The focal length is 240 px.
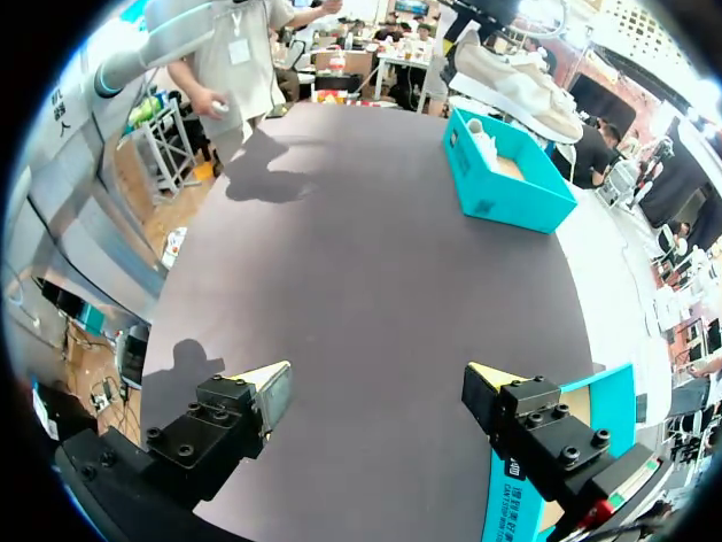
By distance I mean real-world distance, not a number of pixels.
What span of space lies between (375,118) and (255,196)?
21.02 inches

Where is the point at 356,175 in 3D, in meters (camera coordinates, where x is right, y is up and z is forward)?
(-0.014, 0.237, 0.567)

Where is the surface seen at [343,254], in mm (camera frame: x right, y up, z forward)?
(-32, 31, 447)

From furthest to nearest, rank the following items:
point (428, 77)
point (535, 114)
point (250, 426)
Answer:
1. point (428, 77)
2. point (535, 114)
3. point (250, 426)

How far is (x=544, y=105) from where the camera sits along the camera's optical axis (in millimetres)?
234

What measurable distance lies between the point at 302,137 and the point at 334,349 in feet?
2.063

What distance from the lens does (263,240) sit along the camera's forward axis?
45.3 centimetres

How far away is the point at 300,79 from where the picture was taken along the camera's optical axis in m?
2.067

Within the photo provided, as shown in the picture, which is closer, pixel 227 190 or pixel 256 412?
pixel 256 412

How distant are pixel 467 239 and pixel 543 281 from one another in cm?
21.9

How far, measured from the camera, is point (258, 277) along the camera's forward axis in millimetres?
412

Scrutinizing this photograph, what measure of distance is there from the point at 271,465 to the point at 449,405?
295mm

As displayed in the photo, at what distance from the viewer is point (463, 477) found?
0.254 m

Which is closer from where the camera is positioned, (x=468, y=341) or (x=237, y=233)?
(x=468, y=341)

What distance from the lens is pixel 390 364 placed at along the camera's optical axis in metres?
0.352

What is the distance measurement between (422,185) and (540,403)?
22.85 inches

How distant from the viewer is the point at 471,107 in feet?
5.989

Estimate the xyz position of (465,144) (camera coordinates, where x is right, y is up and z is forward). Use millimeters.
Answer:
(260, 329, 516)

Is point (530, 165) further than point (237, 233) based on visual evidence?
Yes

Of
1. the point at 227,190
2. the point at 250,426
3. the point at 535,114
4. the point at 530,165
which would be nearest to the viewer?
the point at 250,426

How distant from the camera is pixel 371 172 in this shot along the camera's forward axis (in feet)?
1.887

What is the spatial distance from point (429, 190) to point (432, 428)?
51.8 centimetres

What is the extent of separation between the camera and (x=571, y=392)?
0.311 metres
